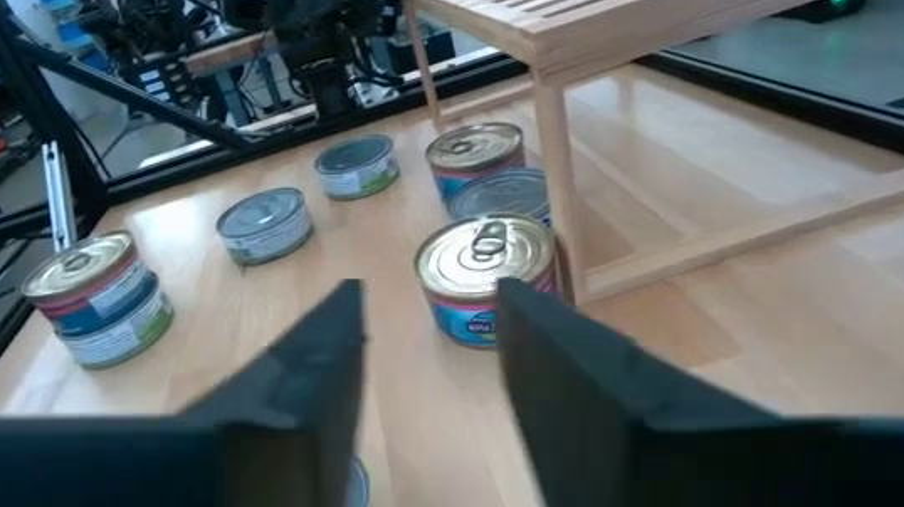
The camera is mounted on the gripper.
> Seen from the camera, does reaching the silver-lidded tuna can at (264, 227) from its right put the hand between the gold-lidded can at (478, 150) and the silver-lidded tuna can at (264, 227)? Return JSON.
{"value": "yes"}
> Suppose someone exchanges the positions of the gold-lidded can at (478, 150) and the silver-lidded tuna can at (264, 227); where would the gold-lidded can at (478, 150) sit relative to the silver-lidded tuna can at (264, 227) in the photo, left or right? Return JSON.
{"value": "left"}
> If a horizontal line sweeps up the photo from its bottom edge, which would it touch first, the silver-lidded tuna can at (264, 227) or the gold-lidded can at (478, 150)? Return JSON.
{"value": "the silver-lidded tuna can"}
